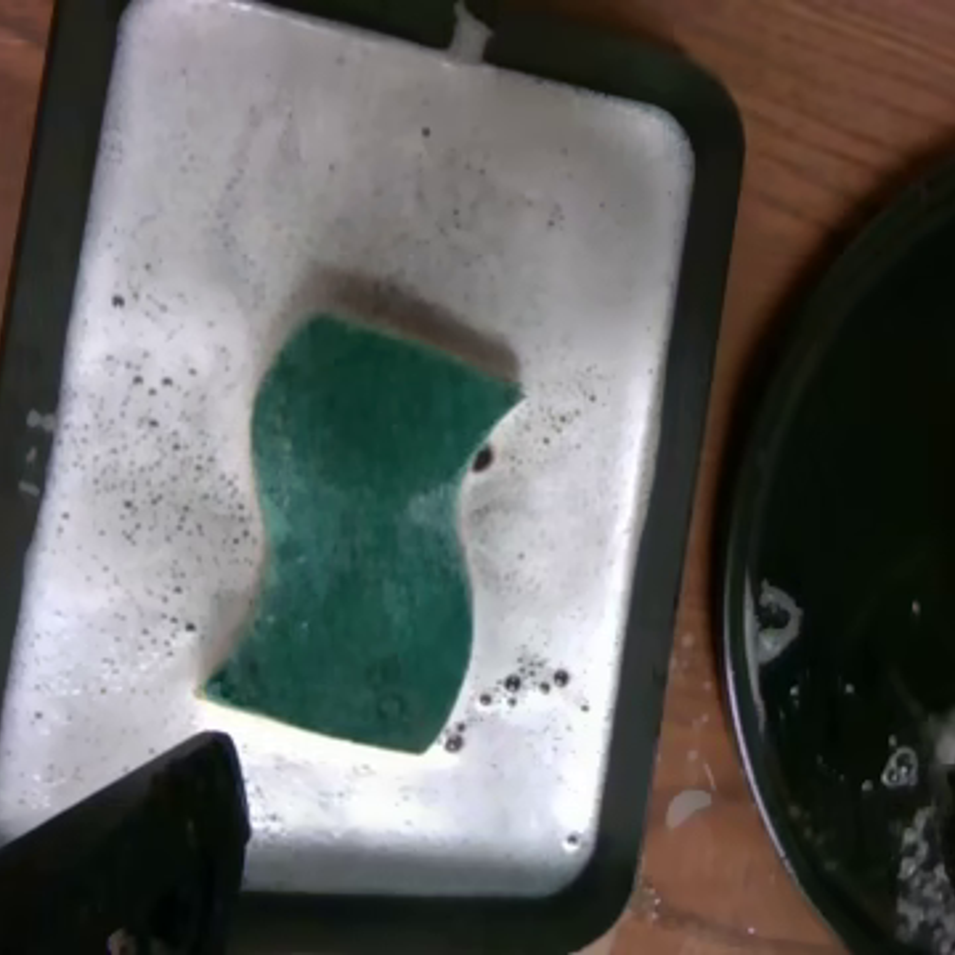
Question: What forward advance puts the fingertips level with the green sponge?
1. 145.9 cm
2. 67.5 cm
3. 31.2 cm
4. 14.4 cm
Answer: 4.

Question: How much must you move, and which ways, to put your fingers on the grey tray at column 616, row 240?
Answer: right 0.7 cm, up 1.9 cm and forward 21.6 cm

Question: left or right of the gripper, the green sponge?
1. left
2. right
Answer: 1.

